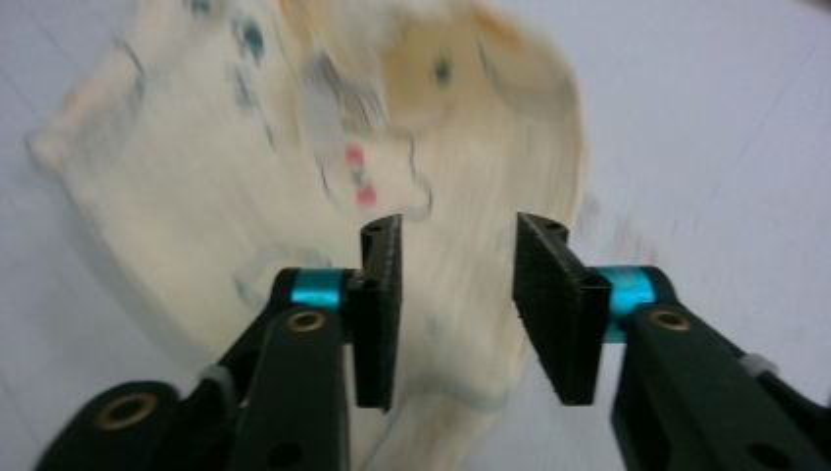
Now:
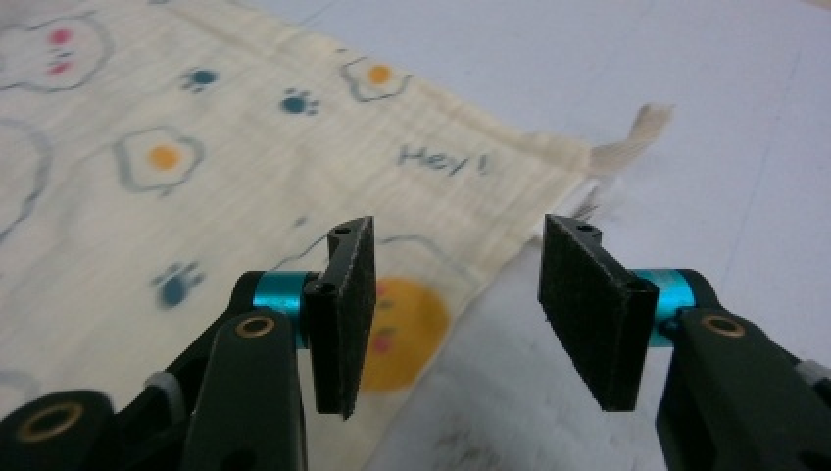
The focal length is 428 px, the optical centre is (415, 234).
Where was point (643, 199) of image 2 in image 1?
[700, 113]
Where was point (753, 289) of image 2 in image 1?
[765, 171]
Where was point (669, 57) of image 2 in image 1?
[727, 39]
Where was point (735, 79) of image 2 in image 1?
[773, 60]
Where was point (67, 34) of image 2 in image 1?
out of view
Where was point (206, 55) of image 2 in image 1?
out of view
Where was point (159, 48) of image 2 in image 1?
out of view
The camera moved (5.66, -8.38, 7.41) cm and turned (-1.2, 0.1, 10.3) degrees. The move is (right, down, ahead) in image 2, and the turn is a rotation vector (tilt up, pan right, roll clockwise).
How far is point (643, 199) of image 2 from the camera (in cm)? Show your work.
Same point in image 1: (700, 113)
Lens distortion: small
Corrected for the turn = (700, 113) rotated by (1.2, -0.1, -10.3) degrees = (674, 54)
Disparity in y = 54 − 199 = -145 px
Pixels from centre = 54 − 234 = -180 px
Depth = (focal length × move down − pixels from centre × move ahead) / disparity = (428 × (-8.38) − (-180) × 7.41) / (-145) = (-3586.64 − (-1333.8)) / (-145) = -2252.84 / (-145) = 15.5 cm
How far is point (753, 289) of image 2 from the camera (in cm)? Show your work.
Same point in image 1: (765, 171)
Lens distortion: small
Corrected for the turn = (765, 171) rotated by (1.2, -0.1, -10.3) degrees = (748, 100)
Disparity in y = 100 − 289 = -189 px
Pixels from centre = 100 − 234 = -134 px
Depth = (focal length × move down − pixels from centre × move ahead) / disparity = (428 × (-8.38) − (-134) × 7.41) / (-189) = (-3586.64 − (-992.94)) / (-189) = -2593.7 / (-189) = 13.7 cm
